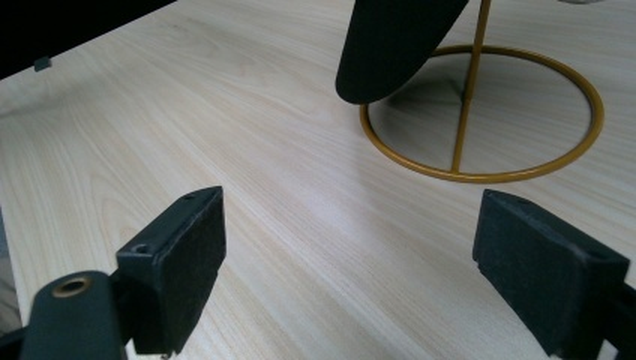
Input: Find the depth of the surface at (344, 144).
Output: 24.0 centimetres
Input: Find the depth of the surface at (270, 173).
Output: 23.4 centimetres
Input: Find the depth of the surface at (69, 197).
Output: 26.2 centimetres
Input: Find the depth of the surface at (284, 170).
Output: 23.4 centimetres
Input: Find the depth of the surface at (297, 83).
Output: 31.0 centimetres
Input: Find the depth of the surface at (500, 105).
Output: 23.6 centimetres
